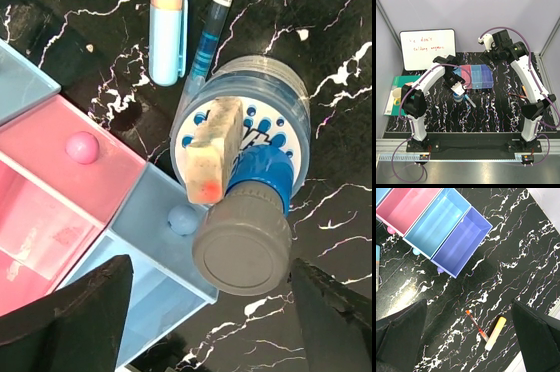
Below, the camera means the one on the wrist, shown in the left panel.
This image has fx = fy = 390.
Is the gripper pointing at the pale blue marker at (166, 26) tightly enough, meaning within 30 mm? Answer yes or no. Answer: No.
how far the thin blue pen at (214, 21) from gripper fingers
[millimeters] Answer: ~135 mm.
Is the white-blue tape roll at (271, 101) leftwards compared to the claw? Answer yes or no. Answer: No.
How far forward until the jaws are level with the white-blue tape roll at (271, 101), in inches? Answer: ~2.3 in.
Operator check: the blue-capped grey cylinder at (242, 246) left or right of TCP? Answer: Right.
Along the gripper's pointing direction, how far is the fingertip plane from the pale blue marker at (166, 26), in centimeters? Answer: ~12.1 cm.
